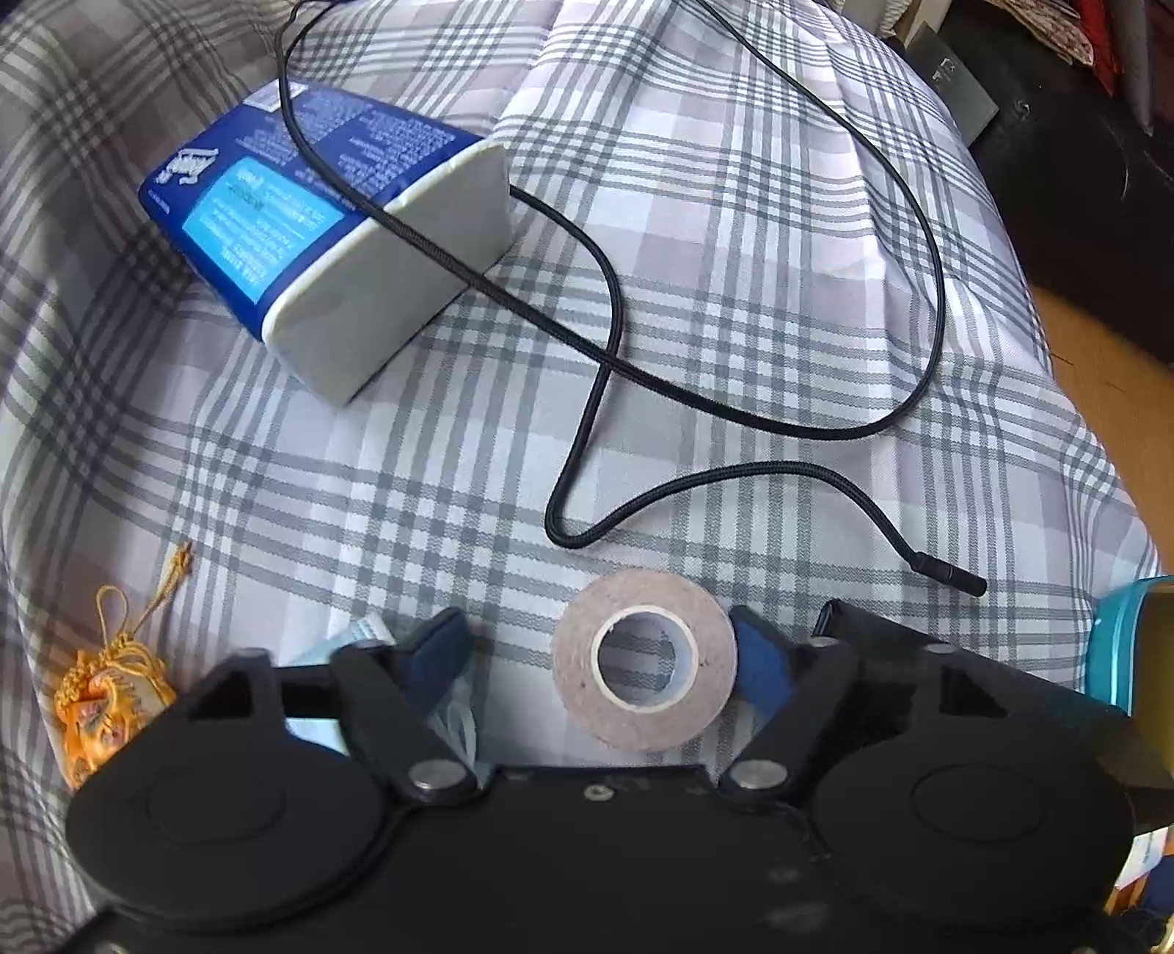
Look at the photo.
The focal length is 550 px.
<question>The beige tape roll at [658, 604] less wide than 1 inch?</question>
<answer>nope</answer>
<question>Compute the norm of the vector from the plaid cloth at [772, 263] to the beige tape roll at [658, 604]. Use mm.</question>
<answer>153 millimeters</answer>
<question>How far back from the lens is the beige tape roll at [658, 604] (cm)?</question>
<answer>14.0 centimeters</answer>
